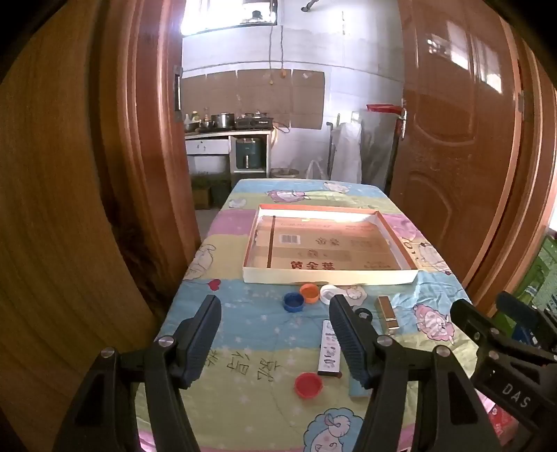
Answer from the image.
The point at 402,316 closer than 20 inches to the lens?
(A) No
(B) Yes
B
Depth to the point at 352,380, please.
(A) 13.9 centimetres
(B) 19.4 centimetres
B
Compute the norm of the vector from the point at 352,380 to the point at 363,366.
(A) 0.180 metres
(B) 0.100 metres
A
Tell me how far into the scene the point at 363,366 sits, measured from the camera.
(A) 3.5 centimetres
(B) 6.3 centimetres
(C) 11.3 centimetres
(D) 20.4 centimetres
B
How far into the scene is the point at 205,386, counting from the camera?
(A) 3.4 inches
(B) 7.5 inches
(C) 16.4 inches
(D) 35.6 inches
B
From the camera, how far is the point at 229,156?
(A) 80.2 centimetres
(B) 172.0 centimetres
B
